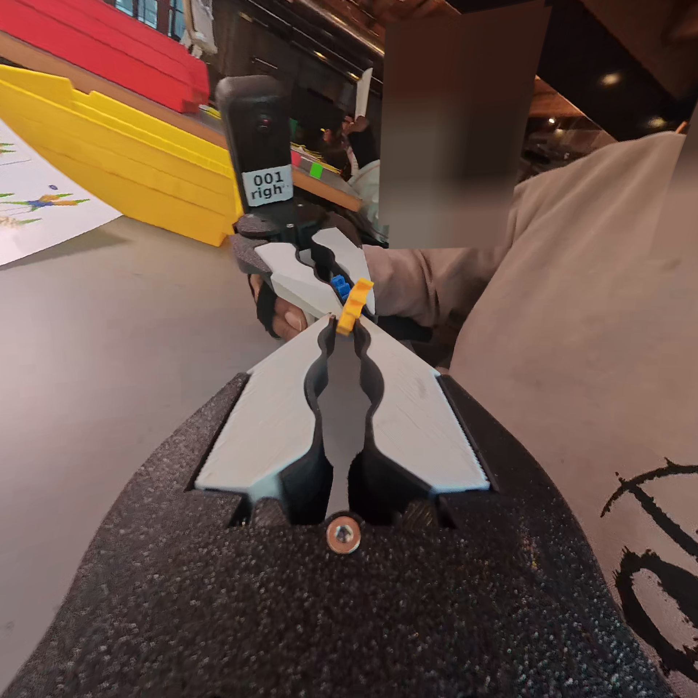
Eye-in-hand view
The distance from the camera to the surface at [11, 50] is 46.4 cm.
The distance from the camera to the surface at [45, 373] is 18.9 cm.
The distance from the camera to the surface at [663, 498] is 17.6 cm.
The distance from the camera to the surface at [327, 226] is 22.8 cm.
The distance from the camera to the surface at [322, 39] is 453.0 cm.
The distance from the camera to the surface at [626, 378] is 21.0 cm.
